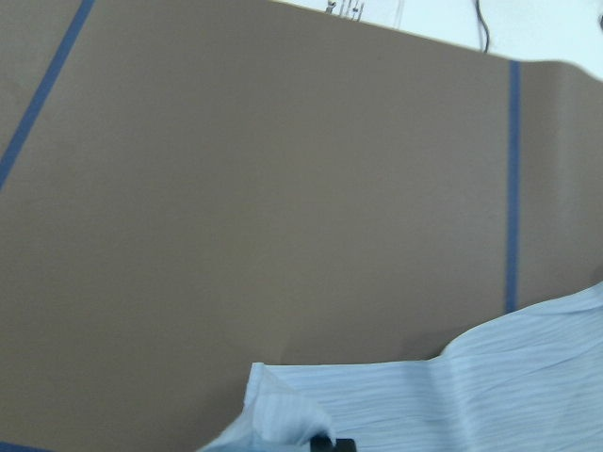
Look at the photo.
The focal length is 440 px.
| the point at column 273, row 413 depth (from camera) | 20.7 centimeters |
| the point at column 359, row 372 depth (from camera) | 30.8 centimeters |
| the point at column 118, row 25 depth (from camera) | 38.2 centimeters |
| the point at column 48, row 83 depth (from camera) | 35.4 centimeters |
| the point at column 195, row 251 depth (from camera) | 32.2 centimeters |
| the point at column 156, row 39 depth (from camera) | 38.3 centimeters |
